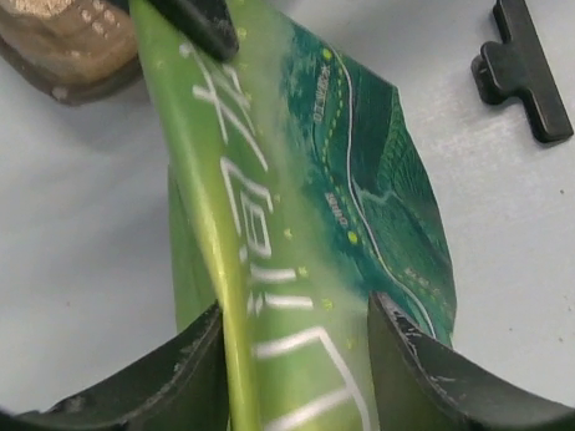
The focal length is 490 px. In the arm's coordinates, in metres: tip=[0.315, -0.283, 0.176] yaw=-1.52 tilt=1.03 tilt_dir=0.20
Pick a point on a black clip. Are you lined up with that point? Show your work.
Black clip: pixel (509, 69)
Spot straight below the gripper: (376, 248)
Offset right in the image ≈ 0.086 m
Offset up in the image ≈ 0.108 m
Image right, in the arm's axes = (cos(yaw), sin(yaw)) = (cos(-1.52), sin(-1.52)) = (0.051, -0.999)
Image up, in the arm's axes = (-sin(yaw), cos(yaw)) = (0.999, 0.051)
Move = offset right * image right + offset up * image up = 0.086 * (0.051, -0.999) + 0.108 * (0.999, 0.051) = (0.112, -0.080) m
New position = tip + move = (0.315, -0.283) + (0.112, -0.080) = (0.427, -0.363) m
Distance to move = sqrt(0.112^2 + (-0.080)^2) = 0.138 m
Lined up (within 0.02 m)? 0.138 >= 0.02, so no
